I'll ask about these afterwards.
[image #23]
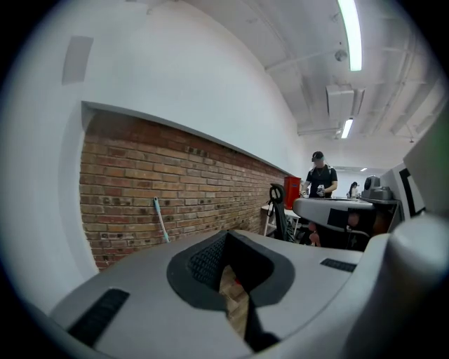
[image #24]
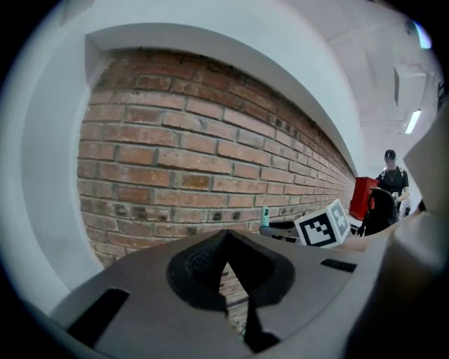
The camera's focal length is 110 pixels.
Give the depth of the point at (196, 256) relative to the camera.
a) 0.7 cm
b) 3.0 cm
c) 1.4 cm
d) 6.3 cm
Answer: d
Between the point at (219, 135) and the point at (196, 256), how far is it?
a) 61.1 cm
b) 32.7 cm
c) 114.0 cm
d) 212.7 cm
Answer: b
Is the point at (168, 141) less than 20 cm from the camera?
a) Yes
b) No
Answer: b
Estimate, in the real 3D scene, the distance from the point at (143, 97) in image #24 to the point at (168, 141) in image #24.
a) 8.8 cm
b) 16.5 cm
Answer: b
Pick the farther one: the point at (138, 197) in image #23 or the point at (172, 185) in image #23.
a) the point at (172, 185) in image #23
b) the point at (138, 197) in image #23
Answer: a
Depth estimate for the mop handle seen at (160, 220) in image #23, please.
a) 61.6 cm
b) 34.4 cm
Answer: a
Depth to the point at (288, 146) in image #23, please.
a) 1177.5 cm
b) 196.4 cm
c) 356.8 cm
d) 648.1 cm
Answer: b
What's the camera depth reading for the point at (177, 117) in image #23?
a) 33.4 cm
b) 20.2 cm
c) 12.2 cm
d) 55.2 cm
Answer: d
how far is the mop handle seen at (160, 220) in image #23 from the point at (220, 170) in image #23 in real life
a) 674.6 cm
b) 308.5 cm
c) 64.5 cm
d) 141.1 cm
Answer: c
